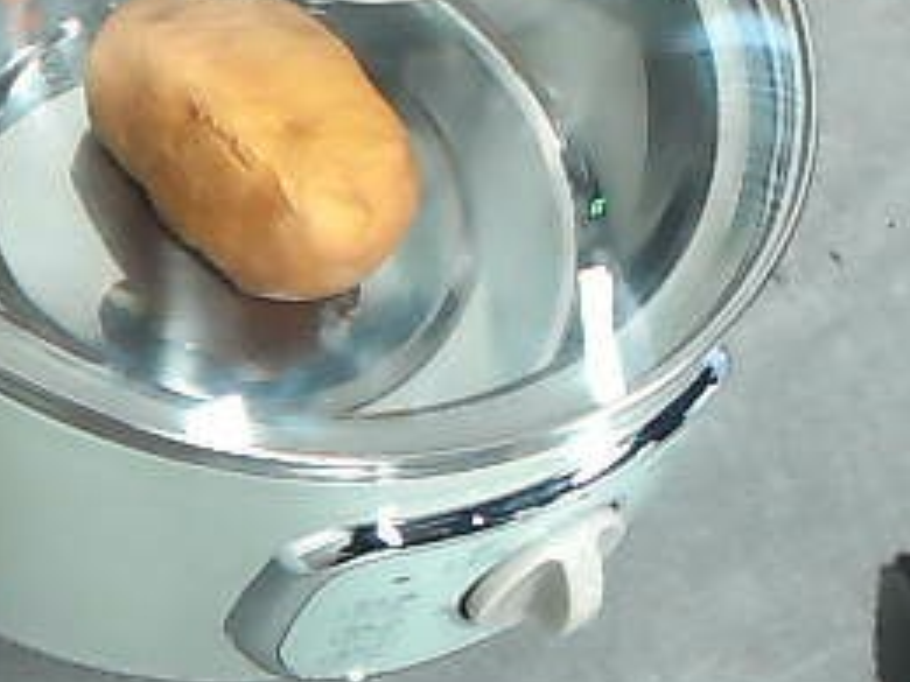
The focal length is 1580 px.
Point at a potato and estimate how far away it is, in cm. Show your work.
Location: (236, 106)
Edges: (125, 4), (382, 261)
Size in pixels = √((382 − 125)² + (261 − 4)²) = 363 px
Physical size ≈ 9.1 cm
Distance = focal length × physical size ÷ size in pixels = 1580 × 9.1 ÷ 363 = 39.6 cm
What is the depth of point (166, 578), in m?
0.32
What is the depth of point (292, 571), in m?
0.31
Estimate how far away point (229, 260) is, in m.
0.38
